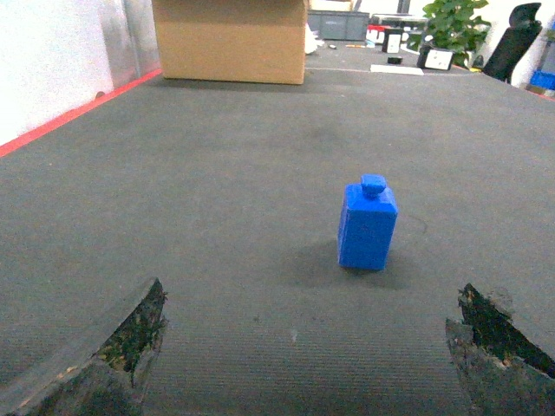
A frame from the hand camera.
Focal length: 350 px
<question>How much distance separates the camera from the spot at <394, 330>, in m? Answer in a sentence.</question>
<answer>From where the picture was taken, the spot at <394, 330> is about 0.290 meters away.</answer>
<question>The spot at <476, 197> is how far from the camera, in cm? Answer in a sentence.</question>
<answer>The spot at <476, 197> lies at roughly 49.3 centimeters from the camera.</answer>
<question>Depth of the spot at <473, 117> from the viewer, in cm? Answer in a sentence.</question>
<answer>The distance between the lens and the spot at <473, 117> is 87.0 centimeters.</answer>
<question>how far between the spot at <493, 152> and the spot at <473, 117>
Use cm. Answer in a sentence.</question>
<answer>The distance of the spot at <493, 152> from the spot at <473, 117> is about 26.5 centimeters.</answer>
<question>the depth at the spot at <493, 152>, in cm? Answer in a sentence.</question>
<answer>Looking through the camera, the spot at <493, 152> is about 65.3 centimeters away.</answer>
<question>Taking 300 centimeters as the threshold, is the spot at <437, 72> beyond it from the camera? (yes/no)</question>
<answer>no</answer>
